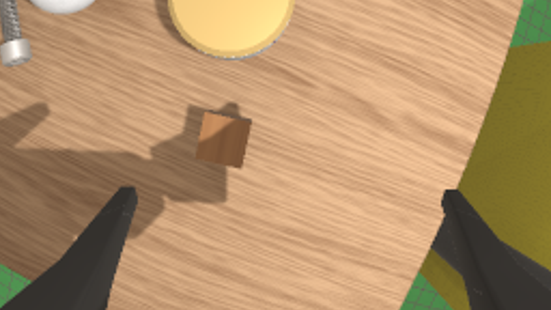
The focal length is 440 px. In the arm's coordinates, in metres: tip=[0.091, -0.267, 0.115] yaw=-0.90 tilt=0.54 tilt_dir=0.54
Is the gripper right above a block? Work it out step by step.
Block: pixel (222, 138)
Going straight down, the gripper lands at: (271, 137)
Error right in the image ≈ -0.032 m
Error up in the image ≈ 0.003 m
Image right, in the arm's axes = (cos(yaw), sin(yaw)) = (cos(-0.90), sin(-0.90)) = (0.622, -0.783)
Image up, in the arm's axes = (-sin(yaw), cos(yaw)) = (0.783, 0.622)
Move = error right × image right + error up × image up = -0.032 × (0.622, -0.783) + 0.003 × (0.783, 0.622) = (-0.018, 0.027) m
Goal = tip + move = (0.091, -0.267) + (-0.018, 0.027) = (0.073, -0.240) m
Length of the move = √((-0.018)² + 0.027²) = 0.032 m
Lined up (within 0.02 m)? 0.032 ≥ 0.02, so no
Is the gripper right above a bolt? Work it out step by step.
Bolt: pixel (9, 9)
Going straight down, the gripper lands at: (271, 137)
Error right in the image ≈ -0.201 m
Error up in the image ≈ 0.094 m
Image right, in the arm's axes = (cos(yaw), sin(yaw)) = (cos(-0.90), sin(-0.90)) = (0.622, -0.783)
Image up, in the arm's axes = (-sin(yaw), cos(yaw)) = (0.783, 0.622)
Move = error right × image right + error up × image up = -0.201 × (0.622, -0.783) + 0.094 × (0.783, 0.622) = (-0.051, 0.216) m
Goal = tip + move = (0.091, -0.267) + (-0.051, 0.216) = (0.040, -0.051) m
Length of the move = √((-0.051)² + 0.216²) = 0.222 m
Lined up (within 0.02 m)? 0.222 ≥ 0.02, so no
